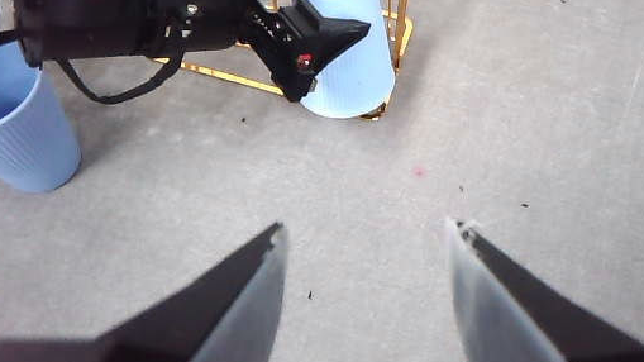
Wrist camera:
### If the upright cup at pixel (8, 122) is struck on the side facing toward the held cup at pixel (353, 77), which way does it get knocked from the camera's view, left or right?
left

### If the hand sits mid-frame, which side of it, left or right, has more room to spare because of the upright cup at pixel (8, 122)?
right

